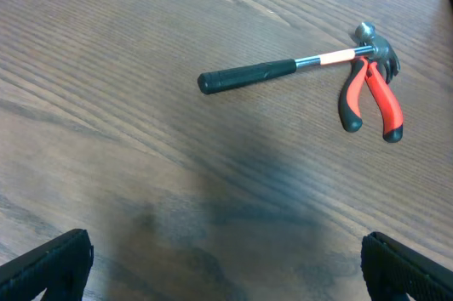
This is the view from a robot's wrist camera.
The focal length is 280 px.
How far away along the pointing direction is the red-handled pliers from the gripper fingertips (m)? Approx. 0.179 metres
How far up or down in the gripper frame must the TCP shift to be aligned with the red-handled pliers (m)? Up 0.027 metres
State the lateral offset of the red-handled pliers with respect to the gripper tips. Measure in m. Right 0.122 metres
